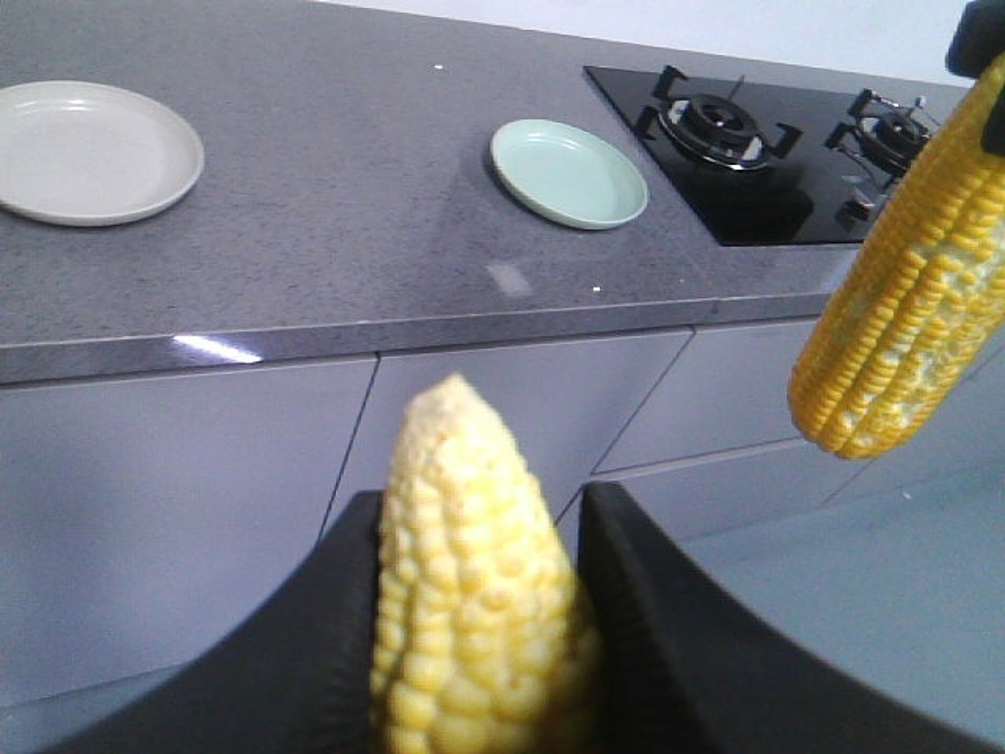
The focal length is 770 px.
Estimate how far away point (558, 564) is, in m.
0.092
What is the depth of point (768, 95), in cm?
133.2
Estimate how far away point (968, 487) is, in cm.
215.8
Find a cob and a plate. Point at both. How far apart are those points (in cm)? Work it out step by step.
Cob: pixel (487, 652), depth ≈ 8.2 cm
Plate: pixel (562, 172), depth ≈ 94.3 cm
Offset across the image ≈ 25.3 cm
Depth offset = 94.3 − 8.2 = 86.1 cm
Total distance = √(offset across the image² + depth offset²) = √(25.3² + 86.1²) = 89.7 cm
